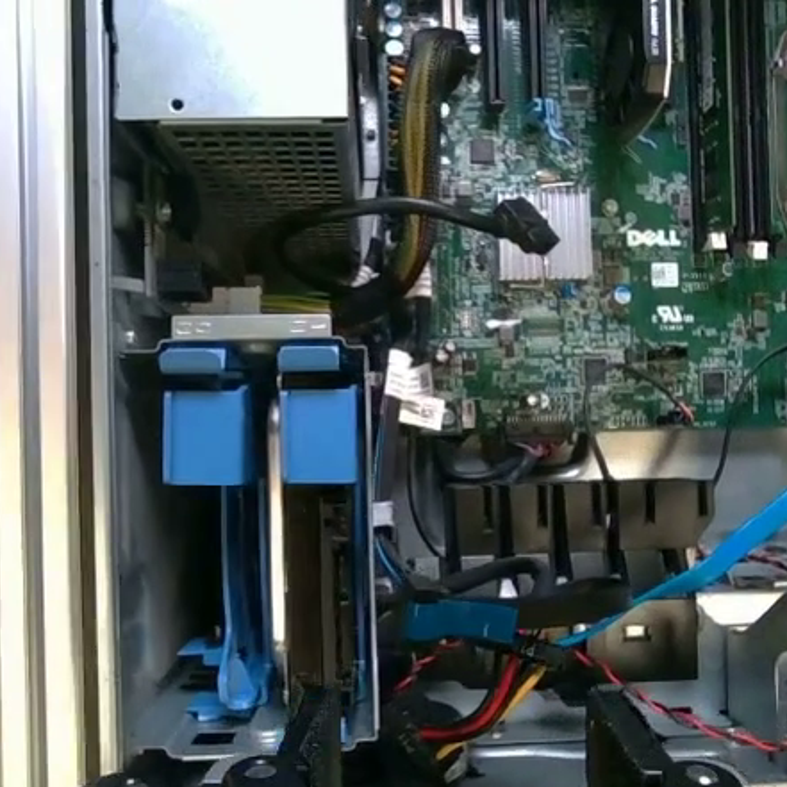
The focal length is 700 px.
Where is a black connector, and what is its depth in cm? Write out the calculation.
Position in the image: (525, 227)
Edge pixels: (501, 201), (547, 254)
Span in the image = √((547 - 501)² + (254 - 201)²) = 70 px
Real span ≈ 2.7 cm
Distance from the camera = focal length · real span / span in the image = 700 · 2.7 / 70 = 27.0 cm
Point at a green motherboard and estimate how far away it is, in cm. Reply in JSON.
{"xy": [684, 302], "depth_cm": 34.2}
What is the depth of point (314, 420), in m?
0.198
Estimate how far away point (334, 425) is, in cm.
19.8
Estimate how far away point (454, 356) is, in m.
0.337
